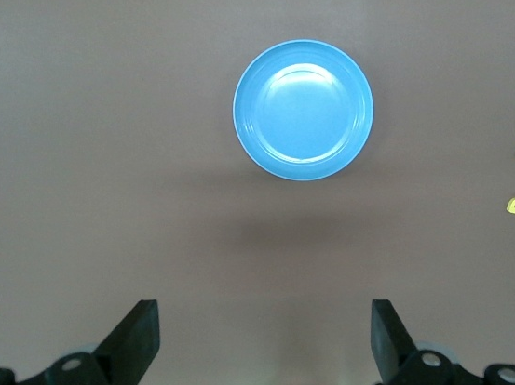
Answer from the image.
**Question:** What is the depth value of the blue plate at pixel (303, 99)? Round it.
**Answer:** 52 centimetres or so.

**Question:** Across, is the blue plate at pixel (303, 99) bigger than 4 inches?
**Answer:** Yes.

